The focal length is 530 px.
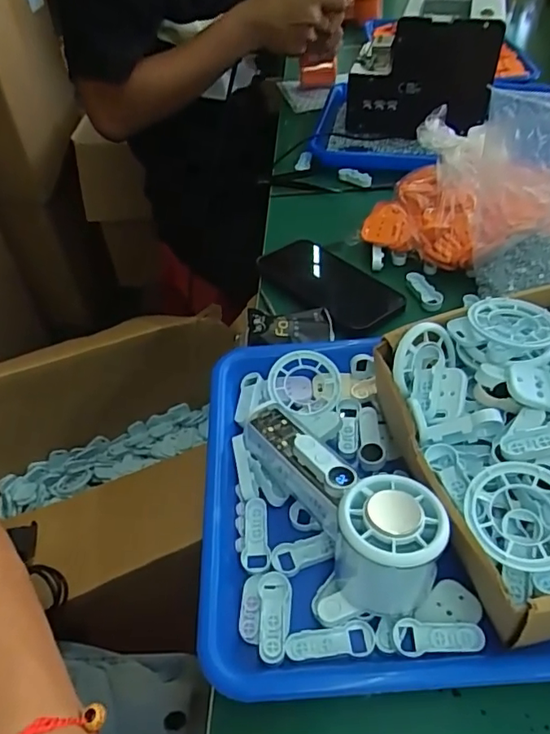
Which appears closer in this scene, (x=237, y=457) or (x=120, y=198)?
(x=237, y=457)

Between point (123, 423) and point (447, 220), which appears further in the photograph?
point (123, 423)

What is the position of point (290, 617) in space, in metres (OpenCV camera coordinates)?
(0.009, 0.147, 0.312)

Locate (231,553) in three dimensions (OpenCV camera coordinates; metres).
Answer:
(-0.028, 0.119, 0.340)

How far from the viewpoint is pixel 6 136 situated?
122.8 centimetres

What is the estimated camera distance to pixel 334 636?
0.31 metres

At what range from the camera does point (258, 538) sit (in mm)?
352

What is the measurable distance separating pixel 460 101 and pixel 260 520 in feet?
1.94

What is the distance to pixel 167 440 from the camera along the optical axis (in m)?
0.90

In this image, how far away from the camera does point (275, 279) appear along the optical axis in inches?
21.97

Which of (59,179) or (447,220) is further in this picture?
(59,179)

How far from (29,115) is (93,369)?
93.4 cm

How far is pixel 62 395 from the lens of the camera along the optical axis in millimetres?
809

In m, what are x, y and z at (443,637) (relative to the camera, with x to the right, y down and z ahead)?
(0.094, 0.151, 0.297)

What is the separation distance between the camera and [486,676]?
26.9cm

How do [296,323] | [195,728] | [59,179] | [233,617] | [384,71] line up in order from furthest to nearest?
[59,179]
[384,71]
[296,323]
[195,728]
[233,617]

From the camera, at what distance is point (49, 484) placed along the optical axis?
843 mm

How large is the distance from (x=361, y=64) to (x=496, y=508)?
0.59m

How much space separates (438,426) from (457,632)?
0.12 meters

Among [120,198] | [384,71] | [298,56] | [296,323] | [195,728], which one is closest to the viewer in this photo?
[195,728]

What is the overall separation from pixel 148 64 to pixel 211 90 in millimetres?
107

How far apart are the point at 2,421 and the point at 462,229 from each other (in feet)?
2.23

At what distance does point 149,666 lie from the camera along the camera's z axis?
1.537ft
